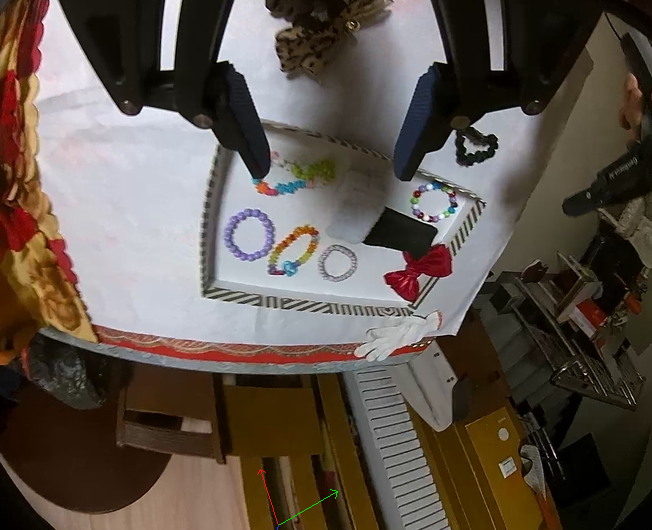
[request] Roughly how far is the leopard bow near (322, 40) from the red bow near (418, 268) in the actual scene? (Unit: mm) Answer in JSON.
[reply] {"answer_mm": 321}
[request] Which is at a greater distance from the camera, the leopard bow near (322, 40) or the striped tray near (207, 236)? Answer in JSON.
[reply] {"answer": "striped tray"}
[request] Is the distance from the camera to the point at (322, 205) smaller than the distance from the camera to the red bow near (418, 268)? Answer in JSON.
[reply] {"answer": true}
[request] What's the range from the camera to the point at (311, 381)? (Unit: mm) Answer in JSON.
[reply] {"answer_mm": 1062}
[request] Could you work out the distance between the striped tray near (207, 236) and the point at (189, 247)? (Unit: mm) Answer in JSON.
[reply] {"answer_mm": 49}
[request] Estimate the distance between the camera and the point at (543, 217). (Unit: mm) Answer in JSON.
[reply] {"answer_mm": 1533}
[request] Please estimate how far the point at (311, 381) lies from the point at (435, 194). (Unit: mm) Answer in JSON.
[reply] {"answer_mm": 965}
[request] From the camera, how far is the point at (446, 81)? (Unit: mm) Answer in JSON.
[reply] {"answer_mm": 59}
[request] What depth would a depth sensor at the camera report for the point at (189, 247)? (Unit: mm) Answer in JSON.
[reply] {"answer_mm": 313}
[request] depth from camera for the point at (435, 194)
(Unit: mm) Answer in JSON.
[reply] {"answer_mm": 324}
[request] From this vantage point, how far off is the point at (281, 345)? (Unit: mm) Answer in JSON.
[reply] {"answer_mm": 485}
